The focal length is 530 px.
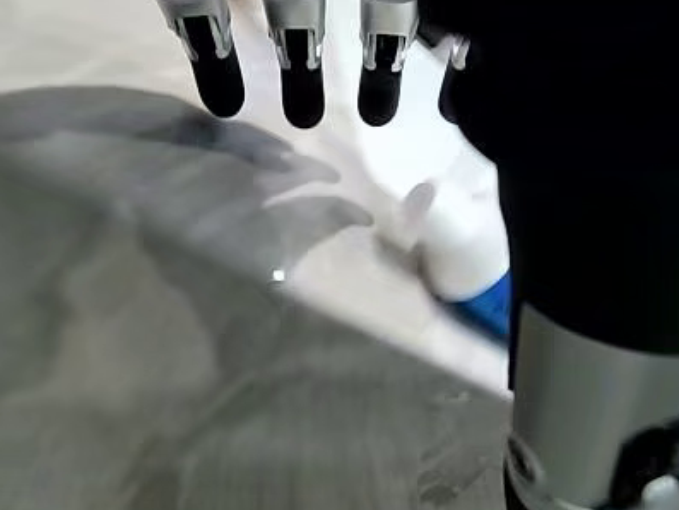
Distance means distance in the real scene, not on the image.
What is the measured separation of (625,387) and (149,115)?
0.13 meters

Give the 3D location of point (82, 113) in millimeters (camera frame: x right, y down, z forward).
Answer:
(-63, -35, 134)

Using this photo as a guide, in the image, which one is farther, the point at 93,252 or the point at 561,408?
the point at 93,252

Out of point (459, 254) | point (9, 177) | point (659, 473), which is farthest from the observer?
point (459, 254)

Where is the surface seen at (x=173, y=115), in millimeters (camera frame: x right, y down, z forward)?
(-48, -41, 156)

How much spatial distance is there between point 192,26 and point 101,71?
39mm

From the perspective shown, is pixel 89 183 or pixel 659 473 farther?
pixel 89 183

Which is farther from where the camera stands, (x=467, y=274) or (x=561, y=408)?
(x=467, y=274)

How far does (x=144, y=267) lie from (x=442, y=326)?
98mm

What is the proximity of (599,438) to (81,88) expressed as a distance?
14.0 cm

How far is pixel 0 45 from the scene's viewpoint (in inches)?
5.09

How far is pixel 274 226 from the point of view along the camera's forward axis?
6.21 inches

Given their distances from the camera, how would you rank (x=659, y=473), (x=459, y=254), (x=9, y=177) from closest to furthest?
(x=659, y=473) → (x=9, y=177) → (x=459, y=254)

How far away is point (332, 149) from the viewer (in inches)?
7.98

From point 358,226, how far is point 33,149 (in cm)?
9.7

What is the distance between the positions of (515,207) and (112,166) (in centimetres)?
9.8

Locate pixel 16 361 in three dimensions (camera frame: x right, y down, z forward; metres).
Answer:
(-0.086, 0.028, 0.150)

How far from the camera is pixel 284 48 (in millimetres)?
143

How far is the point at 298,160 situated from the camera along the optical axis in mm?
183

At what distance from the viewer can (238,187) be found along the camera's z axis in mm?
156

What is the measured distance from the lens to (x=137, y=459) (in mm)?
182

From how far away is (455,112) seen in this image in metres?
0.07

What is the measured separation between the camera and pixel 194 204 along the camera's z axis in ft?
0.46
